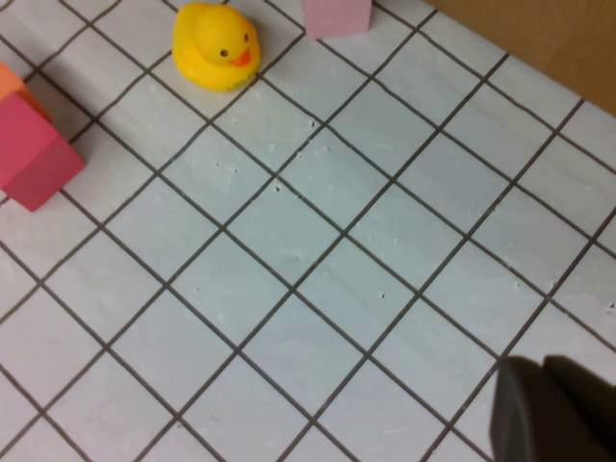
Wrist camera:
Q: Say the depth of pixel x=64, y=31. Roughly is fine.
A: 0.34m
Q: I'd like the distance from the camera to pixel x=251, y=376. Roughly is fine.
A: 0.28m
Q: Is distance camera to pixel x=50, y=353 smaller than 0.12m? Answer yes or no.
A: No
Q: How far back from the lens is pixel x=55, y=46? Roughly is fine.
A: 0.33m
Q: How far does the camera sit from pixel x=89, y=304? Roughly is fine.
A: 0.29m
